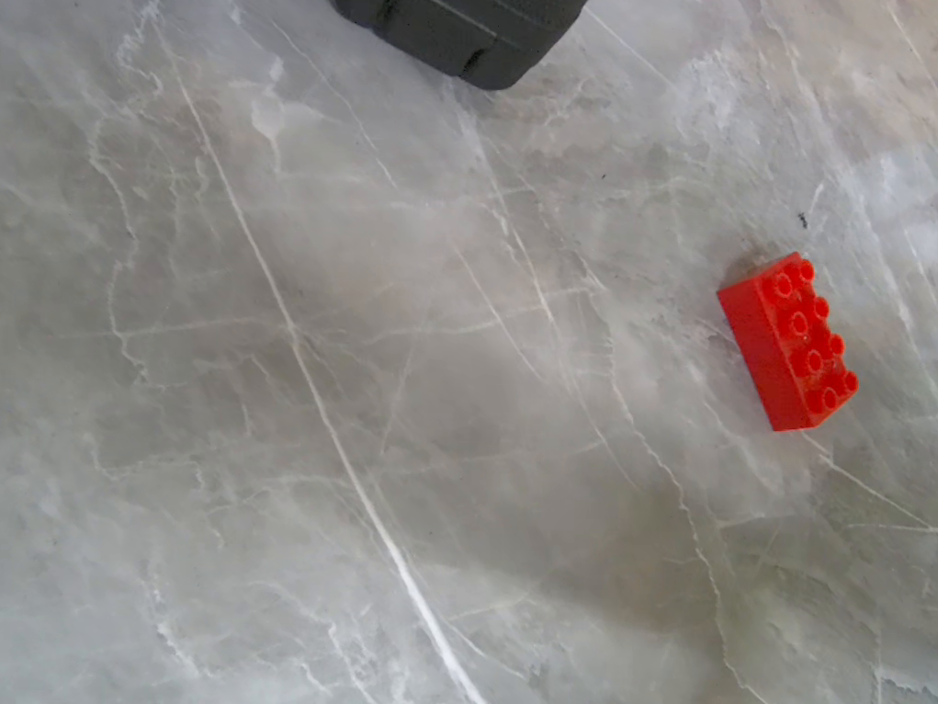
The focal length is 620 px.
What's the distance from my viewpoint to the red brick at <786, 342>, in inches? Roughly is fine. 10 inches
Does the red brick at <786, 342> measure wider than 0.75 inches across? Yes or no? yes
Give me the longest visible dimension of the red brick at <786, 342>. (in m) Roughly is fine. 0.06 metres
